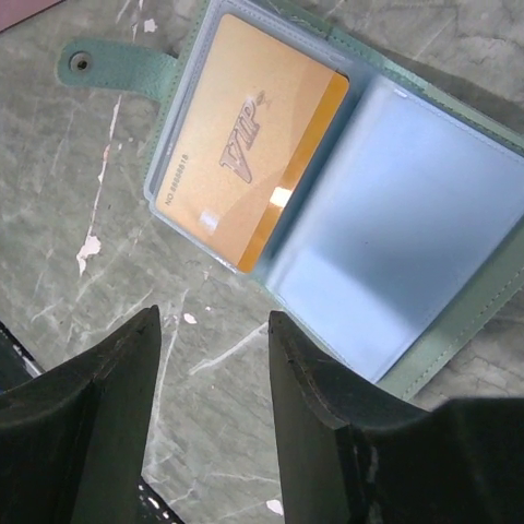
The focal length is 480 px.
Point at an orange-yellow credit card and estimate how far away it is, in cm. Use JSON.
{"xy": [268, 95], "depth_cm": 17.0}
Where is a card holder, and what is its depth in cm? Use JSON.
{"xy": [431, 206], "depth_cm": 15.1}
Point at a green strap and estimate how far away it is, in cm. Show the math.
Location: (107, 64)
Opposite edges: (113, 88), (120, 43)
Apparent size = sqrt((120 - 113)^2 + (88 - 43)^2) = 46 px
Physical size ≈ 2.0 cm
Depth = focal length * physical size / apparent size = 480 * 2.0 / 46 = 20.9 cm
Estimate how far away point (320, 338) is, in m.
0.19
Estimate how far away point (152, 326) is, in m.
0.13
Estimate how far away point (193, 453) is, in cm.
27.4
